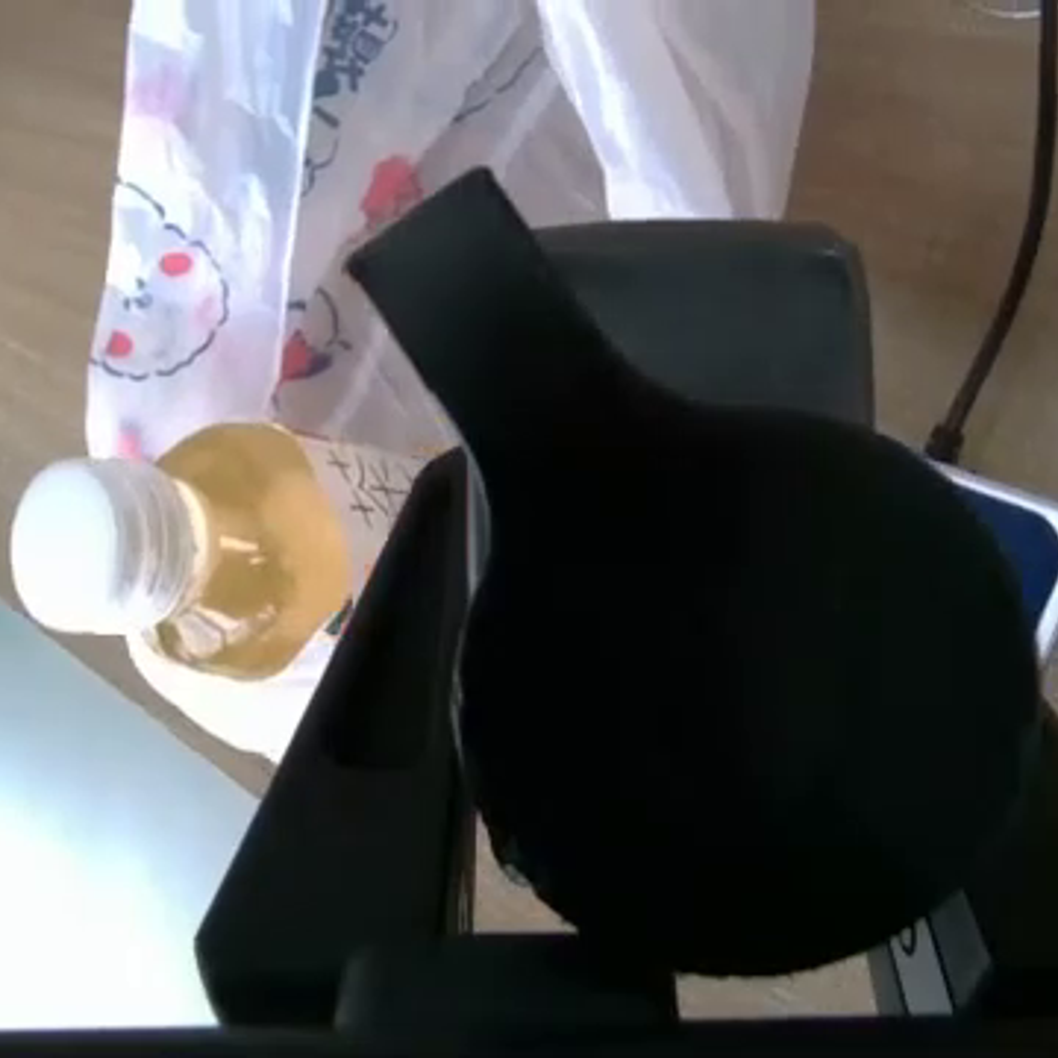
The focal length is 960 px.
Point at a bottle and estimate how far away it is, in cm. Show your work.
Location: (204, 548)
Edge pixels: (177, 663), (234, 423)
Size in pixels = √((234 − 177)² + (663 − 423)²) = 247 px
Physical size ≈ 6.3 cm
Depth = focal length × physical size ÷ size in pixels = 960 × 6.3 ÷ 247 = 24.5 cm
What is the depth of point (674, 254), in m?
0.096
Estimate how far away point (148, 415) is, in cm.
35.2
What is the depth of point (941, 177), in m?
0.297
